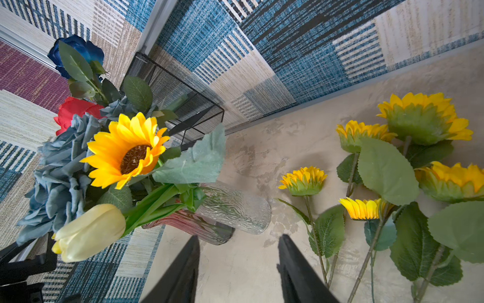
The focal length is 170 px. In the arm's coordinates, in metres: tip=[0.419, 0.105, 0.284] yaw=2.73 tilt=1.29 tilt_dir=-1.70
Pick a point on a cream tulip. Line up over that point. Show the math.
Cream tulip: at (94, 230)
Spot straight below the gripper: (370, 286)
Error right in the picture ≈ -0.107 m
Error up in the picture ≈ 0.017 m
Picture right, in the arm's axes = (cos(yaw), sin(yaw)) = (cos(2.73), sin(2.73)) = (-0.916, 0.400)
Picture up, in the arm's axes = (-sin(yaw), cos(yaw)) = (-0.400, -0.916)
Move = error right · picture right + error up · picture up = -0.107 · (-0.916, 0.400) + 0.017 · (-0.400, -0.916) = (0.091, -0.058) m
Goal = tip + move = (0.419, 0.105) + (0.091, -0.058) = (0.510, 0.047) m
Length of the move = √(0.091² + (-0.058)²) = 0.108 m
Lined up to begin with (within 0.02 m)? 0.108 ≥ 0.02, so no
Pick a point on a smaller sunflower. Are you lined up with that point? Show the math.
Smaller sunflower: at (357, 130)
Spot straight below the gripper: (370, 286)
Error right in the picture ≈ 0.078 m (measured in the arm's xy plane; from this camera angle, the point appears left of the landing spot)
Error up in the picture ≈ 0.186 m
Picture right, in the arm's axes = (cos(yaw), sin(yaw)) = (cos(2.73), sin(2.73)) = (-0.916, 0.400)
Picture up, in the arm's axes = (-sin(yaw), cos(yaw)) = (-0.400, -0.916)
Move = error right · picture right + error up · picture up = 0.078 · (-0.916, 0.400) + 0.186 · (-0.400, -0.916) = (-0.146, -0.139) m
Goal = tip + move = (0.419, 0.105) + (-0.146, -0.139) = (0.273, -0.034) m
Length of the move = √((-0.146)² + (-0.139)²) = 0.202 m
Lined up (within 0.02 m)? 0.202 ≥ 0.02, so no
